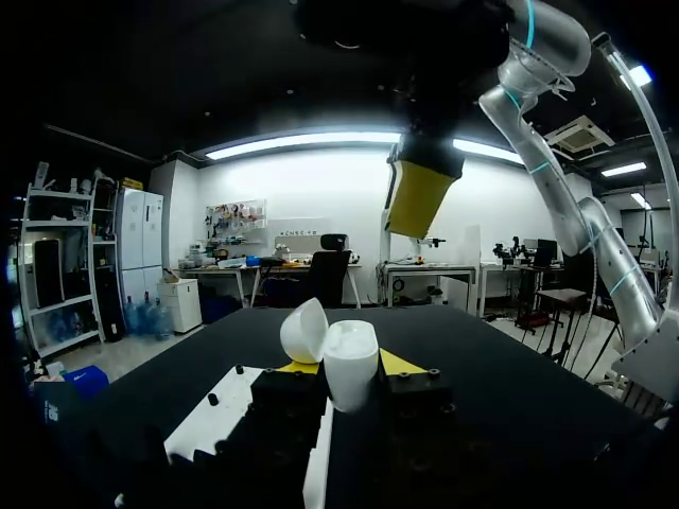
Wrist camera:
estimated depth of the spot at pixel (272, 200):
3.1 m
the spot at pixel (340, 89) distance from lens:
2.3 m
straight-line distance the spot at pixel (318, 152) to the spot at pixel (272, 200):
1.0 m
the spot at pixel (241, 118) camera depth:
2.6 m
